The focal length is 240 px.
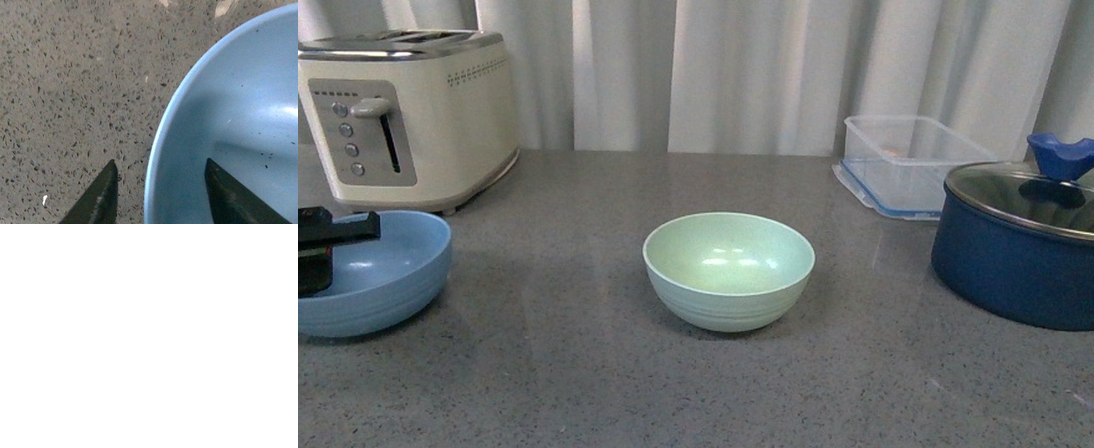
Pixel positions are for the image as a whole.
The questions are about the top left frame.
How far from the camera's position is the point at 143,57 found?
0.441ft

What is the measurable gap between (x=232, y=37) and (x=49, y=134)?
0.323 feet

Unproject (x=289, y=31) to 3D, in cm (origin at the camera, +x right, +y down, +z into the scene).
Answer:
(5.0, -2.9, 8.8)

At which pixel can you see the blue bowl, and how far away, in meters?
(254, 137), 0.127 meters

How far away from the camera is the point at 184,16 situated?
0.14 m

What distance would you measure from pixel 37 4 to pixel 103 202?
12.4 cm

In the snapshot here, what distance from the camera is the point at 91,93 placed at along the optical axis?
129 mm

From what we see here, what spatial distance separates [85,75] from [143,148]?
0.05m

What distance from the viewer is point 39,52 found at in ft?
0.43

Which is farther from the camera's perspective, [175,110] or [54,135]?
[54,135]

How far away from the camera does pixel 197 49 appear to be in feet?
0.45

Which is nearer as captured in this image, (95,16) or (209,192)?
(209,192)

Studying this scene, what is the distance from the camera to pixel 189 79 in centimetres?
7.4

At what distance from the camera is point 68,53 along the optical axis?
0.13 meters

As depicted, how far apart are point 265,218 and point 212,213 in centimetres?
2.7

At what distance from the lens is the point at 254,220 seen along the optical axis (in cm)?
6.7

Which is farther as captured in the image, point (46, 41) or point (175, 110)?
point (46, 41)

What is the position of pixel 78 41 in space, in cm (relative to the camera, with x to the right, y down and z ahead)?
(-4.0, -4.0, 13.5)
